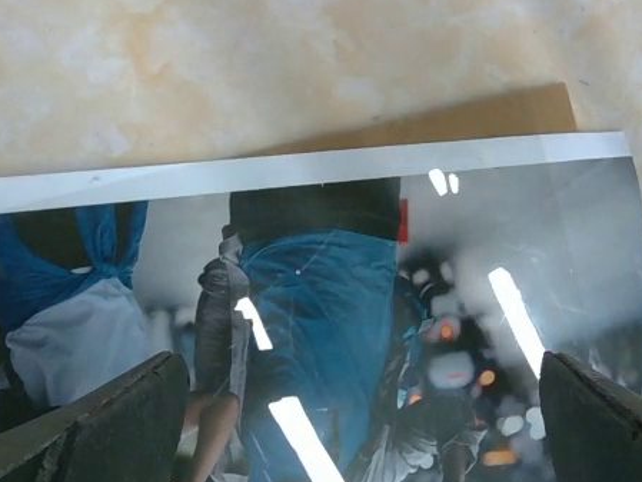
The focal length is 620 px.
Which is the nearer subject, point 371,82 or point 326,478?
point 326,478

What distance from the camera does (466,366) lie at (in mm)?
324

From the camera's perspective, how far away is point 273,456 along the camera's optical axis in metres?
0.30

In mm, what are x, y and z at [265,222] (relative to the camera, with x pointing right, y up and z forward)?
(-27, 9, 313)

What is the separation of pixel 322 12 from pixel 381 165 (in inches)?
3.38

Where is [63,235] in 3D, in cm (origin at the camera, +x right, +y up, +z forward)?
(-11.9, 0.2, 29.6)

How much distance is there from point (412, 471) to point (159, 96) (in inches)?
9.00

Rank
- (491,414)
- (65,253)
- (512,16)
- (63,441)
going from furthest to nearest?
(512,16) > (491,414) > (65,253) > (63,441)

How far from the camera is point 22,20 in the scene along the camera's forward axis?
305 millimetres

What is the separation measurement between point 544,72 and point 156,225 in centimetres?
23.1

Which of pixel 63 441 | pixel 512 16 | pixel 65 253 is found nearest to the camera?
pixel 63 441

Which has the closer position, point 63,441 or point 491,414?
point 63,441

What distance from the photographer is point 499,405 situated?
0.33 metres

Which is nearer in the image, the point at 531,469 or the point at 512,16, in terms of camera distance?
the point at 531,469

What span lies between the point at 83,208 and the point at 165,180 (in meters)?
0.04

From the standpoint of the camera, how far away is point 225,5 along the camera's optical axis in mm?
323

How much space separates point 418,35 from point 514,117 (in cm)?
7.0

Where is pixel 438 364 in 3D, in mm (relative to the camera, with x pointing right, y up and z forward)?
(62, -65, 321)

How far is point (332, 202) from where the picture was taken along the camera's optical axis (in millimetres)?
319

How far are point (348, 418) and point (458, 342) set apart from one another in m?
0.07

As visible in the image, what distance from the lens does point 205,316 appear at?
30.4cm

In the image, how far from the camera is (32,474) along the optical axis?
81 mm

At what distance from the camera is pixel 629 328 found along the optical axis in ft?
1.12
